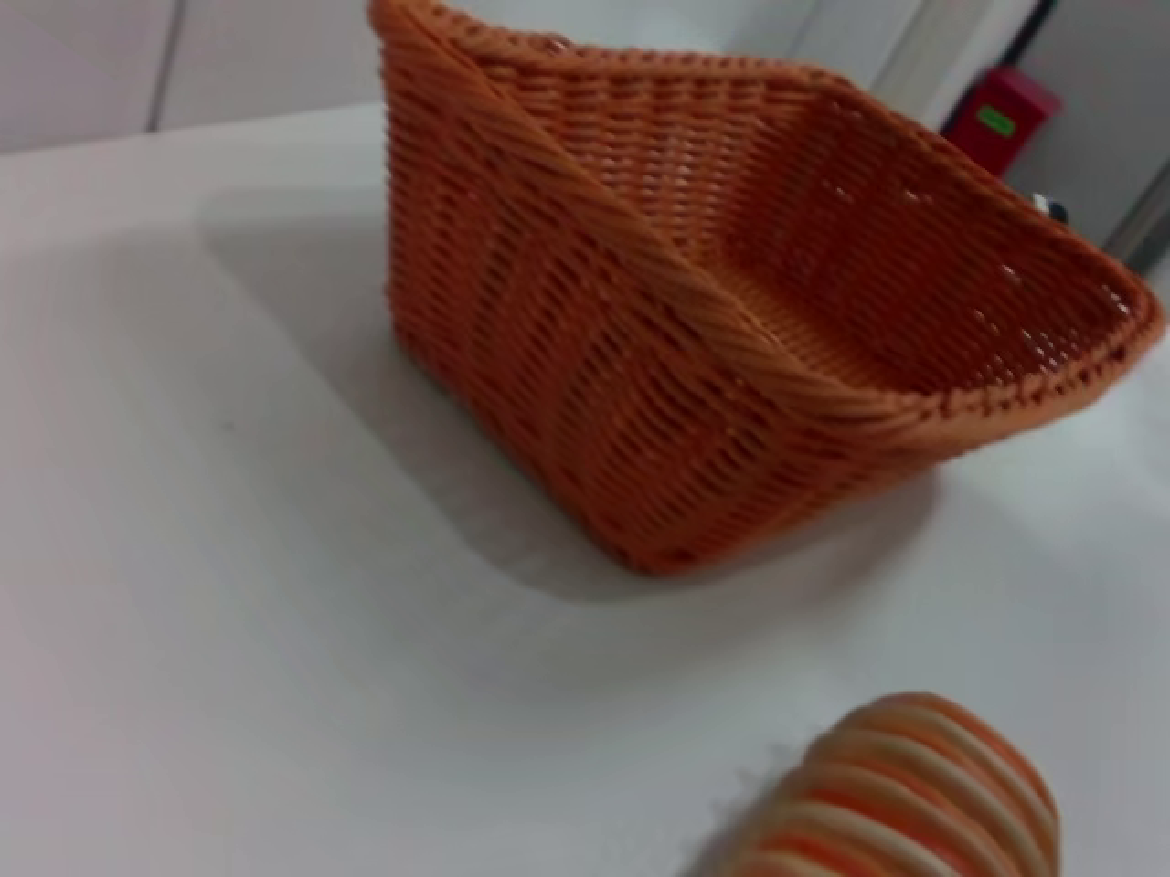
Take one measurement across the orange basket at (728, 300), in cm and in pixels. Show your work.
True size ≈ 22.7 cm
Edges: (391, 260), (1108, 384)
Apparent size = √((1108 − 391)² + (384 − 260)²) = 728 px
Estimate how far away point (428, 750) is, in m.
0.243
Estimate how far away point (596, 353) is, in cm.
28.3
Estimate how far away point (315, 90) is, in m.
0.460
